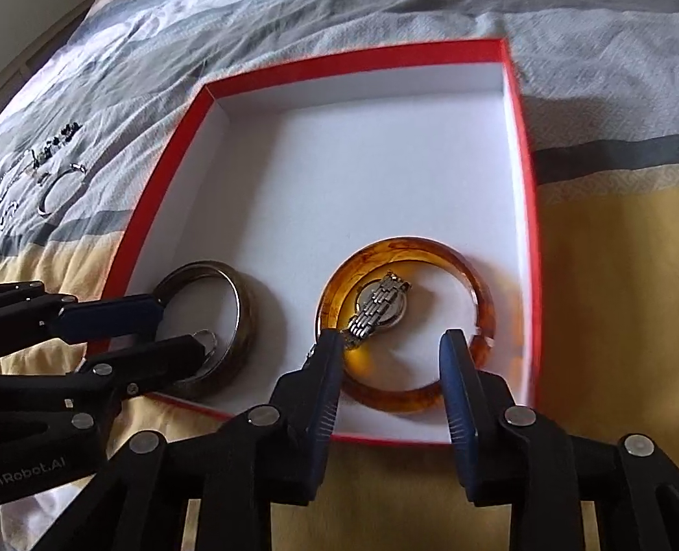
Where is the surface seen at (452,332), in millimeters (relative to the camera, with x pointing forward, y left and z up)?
(119, -35, -18)

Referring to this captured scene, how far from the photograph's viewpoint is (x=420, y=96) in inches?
8.85

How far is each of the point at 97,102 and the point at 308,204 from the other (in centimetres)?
42.9

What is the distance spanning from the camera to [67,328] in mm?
146

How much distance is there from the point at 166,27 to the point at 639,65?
0.693 m

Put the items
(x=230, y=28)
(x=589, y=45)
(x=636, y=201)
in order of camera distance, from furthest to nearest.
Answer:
(x=230, y=28) → (x=589, y=45) → (x=636, y=201)

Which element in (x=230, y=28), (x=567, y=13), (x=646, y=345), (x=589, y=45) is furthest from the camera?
(x=230, y=28)

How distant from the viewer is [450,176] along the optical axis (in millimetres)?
195

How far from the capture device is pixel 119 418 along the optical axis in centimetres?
18.2

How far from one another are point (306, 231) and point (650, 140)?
0.196 meters

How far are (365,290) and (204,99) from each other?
0.598ft

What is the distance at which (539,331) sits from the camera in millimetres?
114

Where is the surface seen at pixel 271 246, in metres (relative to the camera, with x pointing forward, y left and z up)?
(0.211, 0.036, 0.015)

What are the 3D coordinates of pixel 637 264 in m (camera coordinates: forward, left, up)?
(0.136, -0.125, 0.002)

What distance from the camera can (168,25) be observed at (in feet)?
1.816

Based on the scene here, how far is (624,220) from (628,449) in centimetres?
12.6

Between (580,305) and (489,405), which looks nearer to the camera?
(489,405)

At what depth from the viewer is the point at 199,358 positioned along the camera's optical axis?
0.162m

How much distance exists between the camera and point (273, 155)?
0.245 metres

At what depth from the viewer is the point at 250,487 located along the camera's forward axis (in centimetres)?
6.3

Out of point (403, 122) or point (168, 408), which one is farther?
point (403, 122)

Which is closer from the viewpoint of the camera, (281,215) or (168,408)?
(168,408)

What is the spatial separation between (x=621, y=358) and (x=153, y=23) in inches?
33.97
